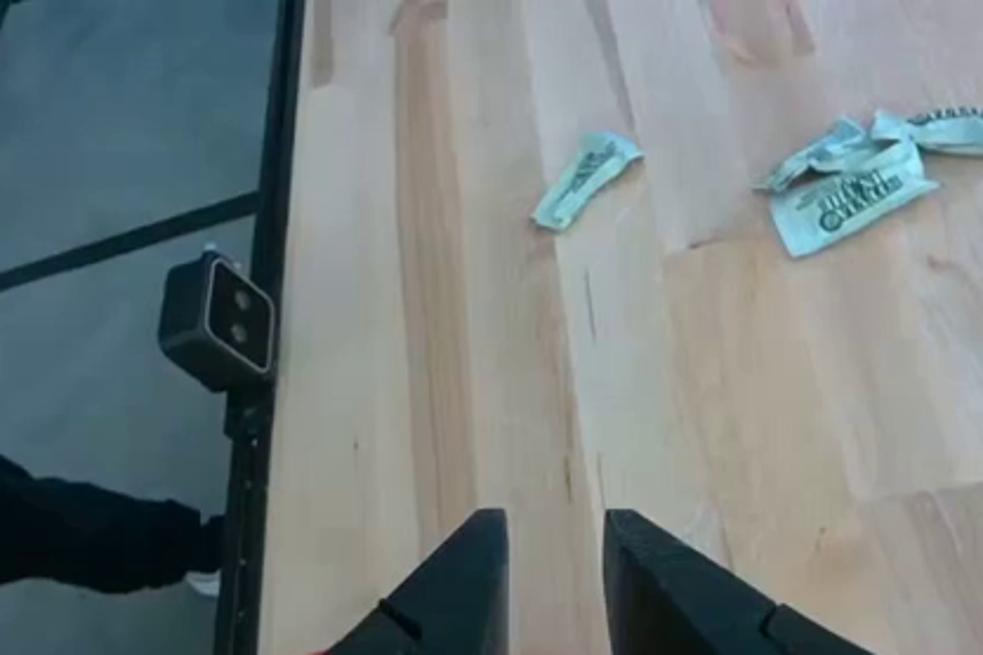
If the hand keeps moving straight where it points, how far until the fingertips are level with the packets at pixel (852, 201)?
Answer:
221 millimeters
L/R offset to the packets at pixel (852, 201) from the tips?
Answer:
right 131 millimeters
How should the TCP move vertically in its camera image, up or down, to point straight at the packets at pixel (852, 201)?
Answer:
up
